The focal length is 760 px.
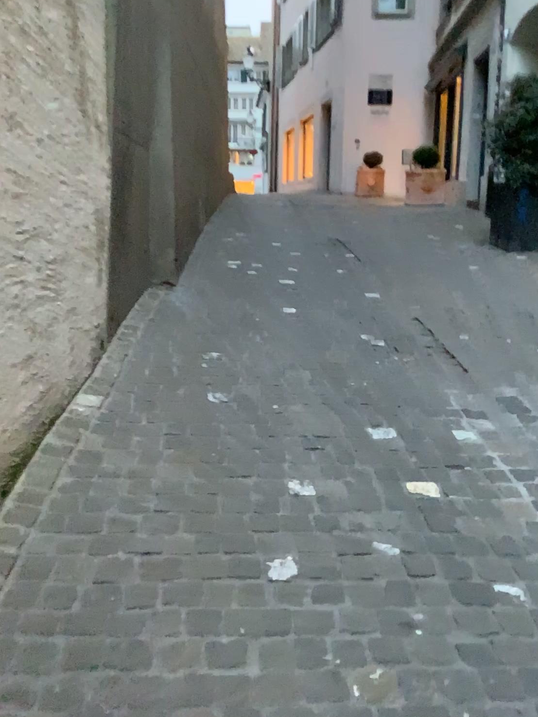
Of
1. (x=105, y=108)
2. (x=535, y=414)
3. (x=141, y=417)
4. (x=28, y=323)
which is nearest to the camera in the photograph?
(x=28, y=323)

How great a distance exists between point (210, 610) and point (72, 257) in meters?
1.64

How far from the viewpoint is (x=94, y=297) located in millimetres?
3430

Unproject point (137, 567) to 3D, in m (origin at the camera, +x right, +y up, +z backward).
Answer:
(-0.35, -0.55, -2.07)

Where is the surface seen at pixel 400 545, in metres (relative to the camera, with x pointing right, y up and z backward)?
(0.38, -0.54, -2.22)

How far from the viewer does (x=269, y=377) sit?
3461mm

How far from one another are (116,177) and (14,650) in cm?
275

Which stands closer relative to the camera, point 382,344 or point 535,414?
point 535,414

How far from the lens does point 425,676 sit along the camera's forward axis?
1.72m

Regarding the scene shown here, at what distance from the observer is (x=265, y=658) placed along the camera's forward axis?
69.4 inches

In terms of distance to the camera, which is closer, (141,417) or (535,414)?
(141,417)

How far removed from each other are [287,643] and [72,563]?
0.63 meters

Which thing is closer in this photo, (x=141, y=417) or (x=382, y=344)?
(x=141, y=417)

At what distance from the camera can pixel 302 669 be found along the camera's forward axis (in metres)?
1.73

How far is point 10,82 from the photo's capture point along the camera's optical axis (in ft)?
7.51

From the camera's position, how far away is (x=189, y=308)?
15.0 ft

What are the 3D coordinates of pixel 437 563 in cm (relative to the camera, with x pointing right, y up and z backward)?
(47, -57, -214)

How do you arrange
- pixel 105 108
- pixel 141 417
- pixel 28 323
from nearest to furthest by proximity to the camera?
pixel 28 323 → pixel 141 417 → pixel 105 108

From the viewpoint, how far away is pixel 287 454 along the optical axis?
8.99 ft

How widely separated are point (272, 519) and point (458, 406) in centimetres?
125

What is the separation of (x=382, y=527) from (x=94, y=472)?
94cm

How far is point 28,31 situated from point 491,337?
284 cm

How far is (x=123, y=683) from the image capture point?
1.68 meters
